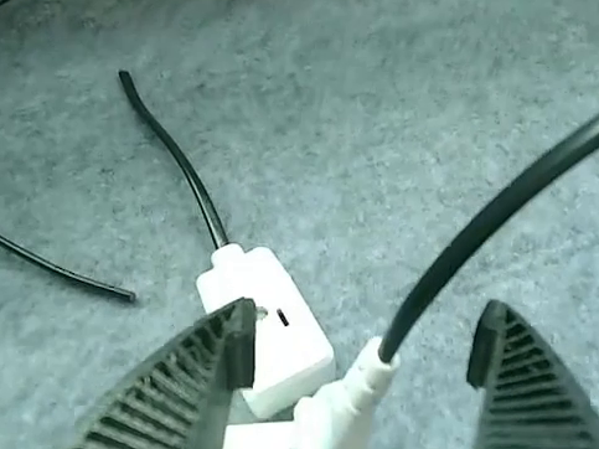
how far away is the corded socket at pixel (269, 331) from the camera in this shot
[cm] 17.2 centimetres.
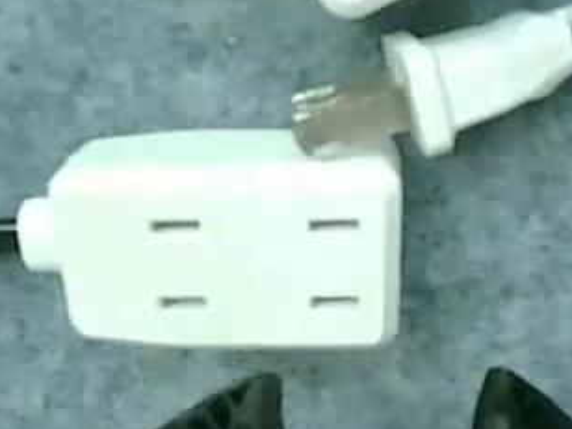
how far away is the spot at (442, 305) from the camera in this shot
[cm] 13.9 centimetres.
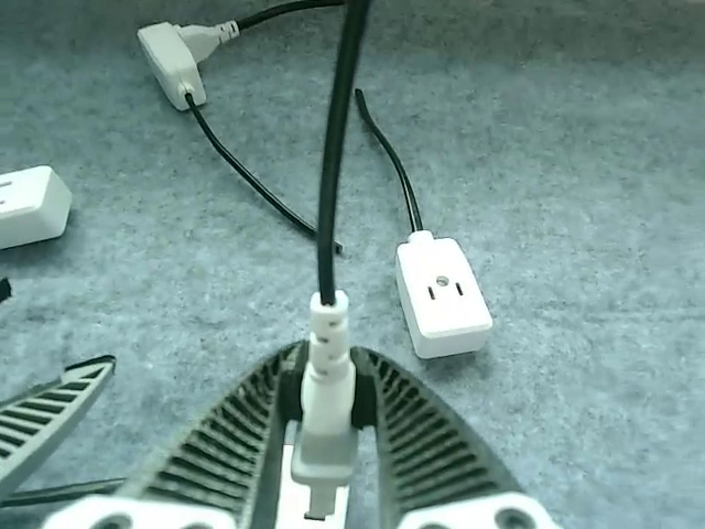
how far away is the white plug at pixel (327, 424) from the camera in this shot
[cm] 10.9 centimetres.
